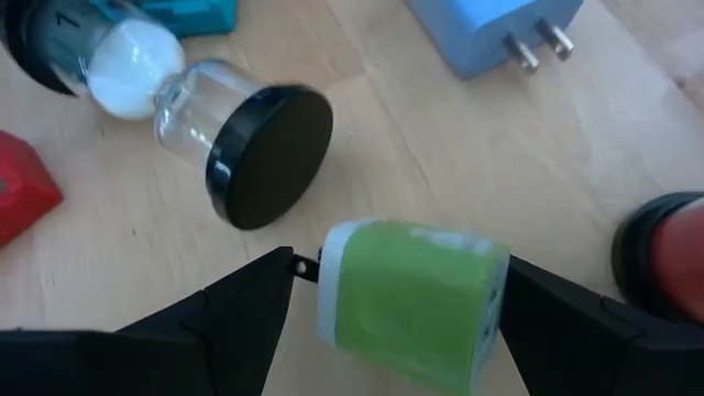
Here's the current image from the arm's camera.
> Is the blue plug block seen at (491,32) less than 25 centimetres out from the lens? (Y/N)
Y
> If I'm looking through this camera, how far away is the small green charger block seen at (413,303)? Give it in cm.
7.5 centimetres
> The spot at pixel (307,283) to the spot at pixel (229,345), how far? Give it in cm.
5.2 centimetres
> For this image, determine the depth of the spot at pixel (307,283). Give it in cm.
11.8 centimetres
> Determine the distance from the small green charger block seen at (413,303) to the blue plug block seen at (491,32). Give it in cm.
9.0 centimetres
